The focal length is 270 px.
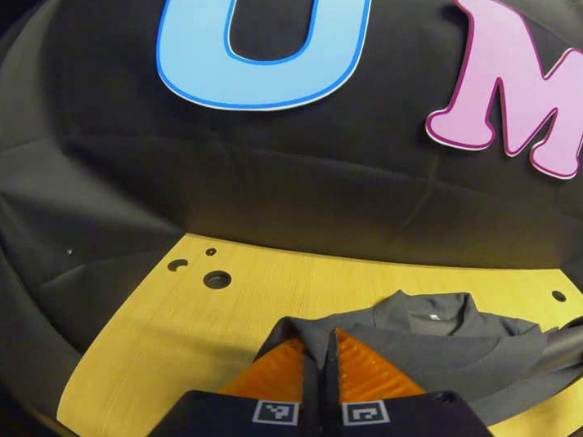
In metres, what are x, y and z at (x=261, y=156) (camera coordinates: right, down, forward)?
(-0.047, -0.106, 0.385)

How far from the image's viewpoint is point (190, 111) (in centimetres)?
33.9

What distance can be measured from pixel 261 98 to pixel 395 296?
0.422 meters

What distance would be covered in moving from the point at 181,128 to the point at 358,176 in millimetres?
290

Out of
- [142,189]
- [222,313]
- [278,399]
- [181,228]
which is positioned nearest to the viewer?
[278,399]

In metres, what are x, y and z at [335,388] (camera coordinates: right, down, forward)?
(0.015, 0.076, 0.081)

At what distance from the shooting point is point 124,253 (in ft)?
1.748

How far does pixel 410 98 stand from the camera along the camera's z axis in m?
0.287

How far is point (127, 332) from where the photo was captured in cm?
32.1

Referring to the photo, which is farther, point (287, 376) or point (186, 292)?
point (186, 292)

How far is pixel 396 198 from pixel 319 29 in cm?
31.1

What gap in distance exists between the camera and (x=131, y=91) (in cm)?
31.2

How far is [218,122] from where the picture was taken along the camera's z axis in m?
0.350

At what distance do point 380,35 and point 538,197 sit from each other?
0.436m

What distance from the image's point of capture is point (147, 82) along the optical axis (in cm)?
30.4

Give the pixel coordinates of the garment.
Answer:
(447, 341)

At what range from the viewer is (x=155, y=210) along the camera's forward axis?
20.17 inches

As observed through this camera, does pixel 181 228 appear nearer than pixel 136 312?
No
